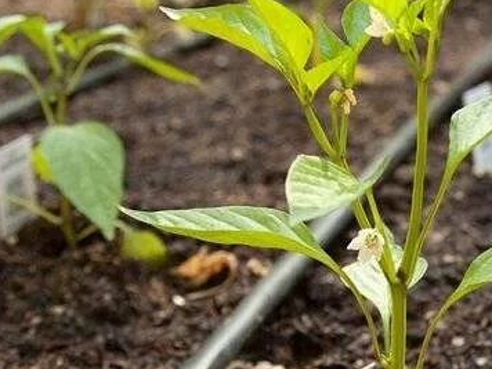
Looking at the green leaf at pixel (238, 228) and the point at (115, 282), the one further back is the point at (115, 282).
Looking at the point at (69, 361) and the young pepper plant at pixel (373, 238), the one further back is the point at (69, 361).
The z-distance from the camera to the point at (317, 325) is 97.4 centimeters.
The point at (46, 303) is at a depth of 99.2 centimeters.
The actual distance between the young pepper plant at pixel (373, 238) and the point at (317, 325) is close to 29.4 centimeters.
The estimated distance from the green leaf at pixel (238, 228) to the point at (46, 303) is 33.4 centimeters.
